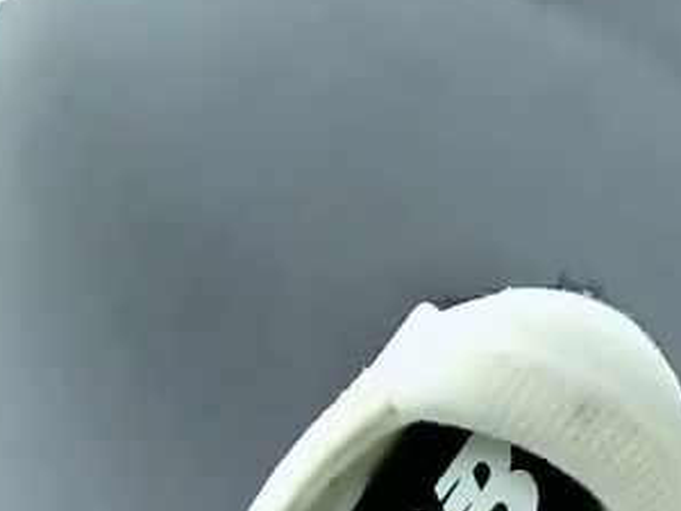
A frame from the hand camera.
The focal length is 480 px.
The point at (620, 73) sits 16.9 centimetres from the camera.
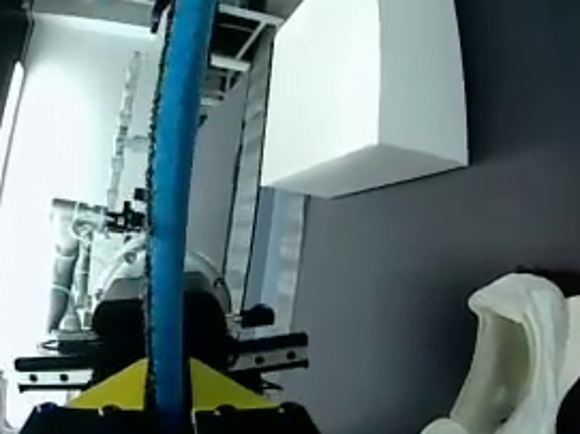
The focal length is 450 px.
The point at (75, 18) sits 429.9 centimetres from the camera.
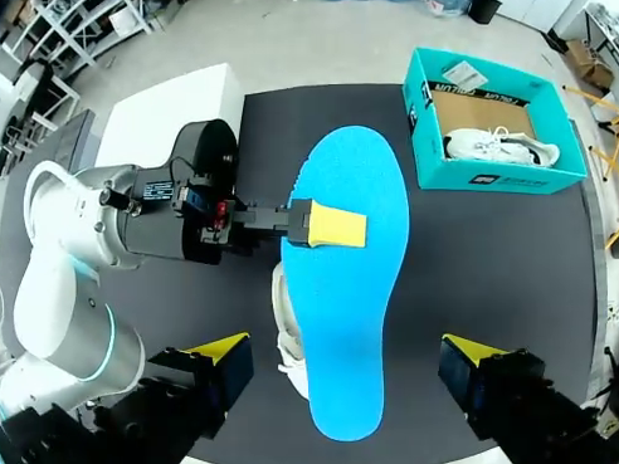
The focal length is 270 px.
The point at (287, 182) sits 56.9 centimetres from the camera.
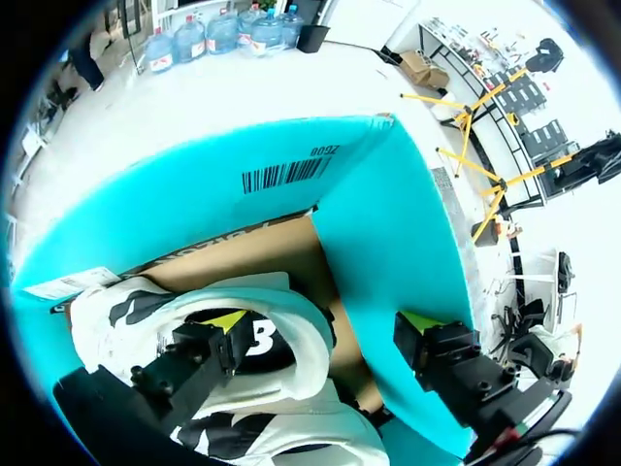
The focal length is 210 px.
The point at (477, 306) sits 29.6 centimetres from the camera.
